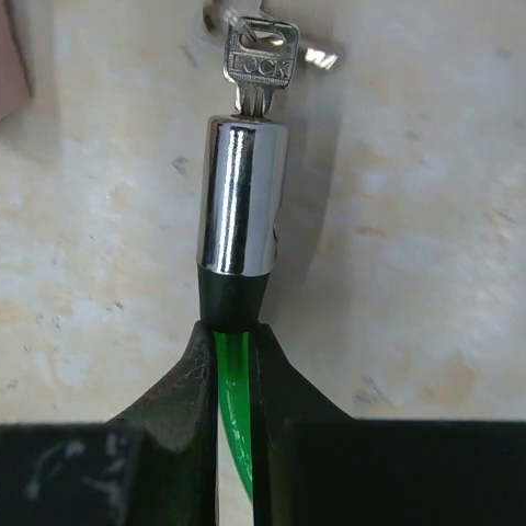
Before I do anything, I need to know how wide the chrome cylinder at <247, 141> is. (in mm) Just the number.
20

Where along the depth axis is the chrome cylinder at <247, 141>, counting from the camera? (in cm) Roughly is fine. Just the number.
12

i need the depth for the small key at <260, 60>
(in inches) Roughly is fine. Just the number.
5

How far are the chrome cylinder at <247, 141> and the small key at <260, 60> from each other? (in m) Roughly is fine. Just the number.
0.02

